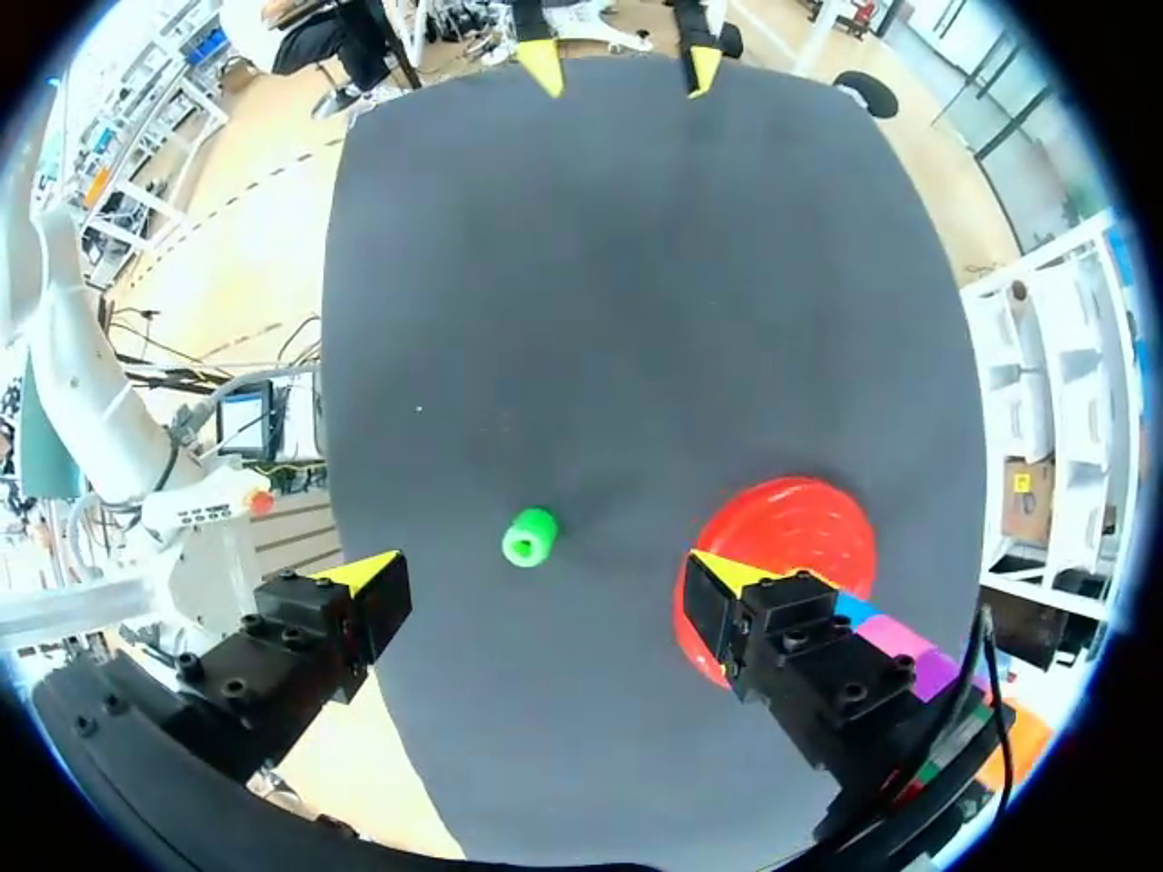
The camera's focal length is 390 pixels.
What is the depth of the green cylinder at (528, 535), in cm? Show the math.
True size ≈ 2.7 cm
Edge pixels: (513, 523), (552, 553)
Size in pixels = sqrt((552 - 513)^2 + (553 - 523)^2) = 49 px
Depth = focal length * true size / size in pixels = 390 * 2.7 / 49 = 21.5 cm
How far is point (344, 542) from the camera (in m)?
0.265
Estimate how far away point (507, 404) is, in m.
0.260
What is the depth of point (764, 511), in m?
0.219
